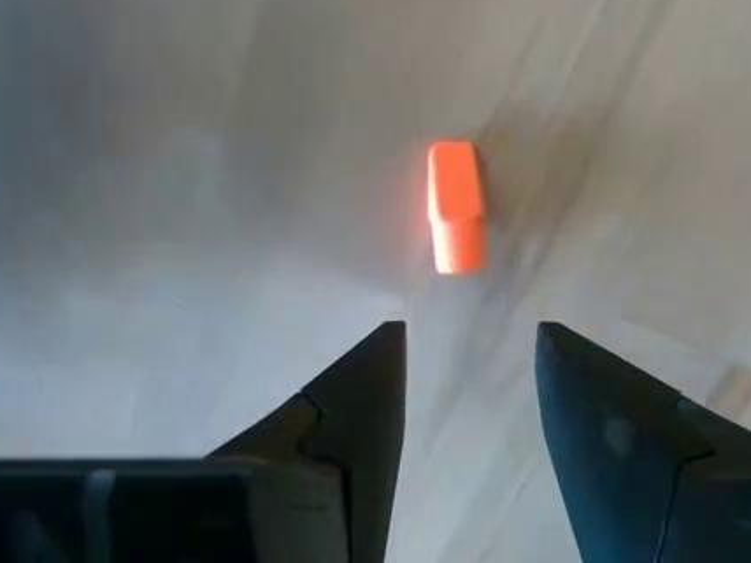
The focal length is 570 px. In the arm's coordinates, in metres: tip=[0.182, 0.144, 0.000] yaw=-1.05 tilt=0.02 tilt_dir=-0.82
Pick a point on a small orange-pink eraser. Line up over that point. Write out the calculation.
Small orange-pink eraser: at (457, 206)
Where the gripper would land: (474, 321)
Gap right in the image ~ -0.005 m
Gap up in the image ~ 0.028 m
Image right, in the arm's axes = (cos(yaw), sin(yaw)) = (cos(-1.05), sin(-1.05)) = (0.498, -0.867)
Image up, in the arm's axes = (-sin(yaw), cos(yaw)) = (0.867, 0.498)
Move = gap right * image right + gap up * image up = -0.005 * (0.498, -0.867) + 0.028 * (0.867, 0.498) = (0.022, 0.018) m
Goal = tip + move = (0.182, 0.144) + (0.022, 0.018) = (0.204, 0.162) m
Distance to move = sqrt(0.022**2 + 0.018**2) = 0.028 m
Lined up before moving (within 0.02 m)? 0.028 >= 0.02, so no
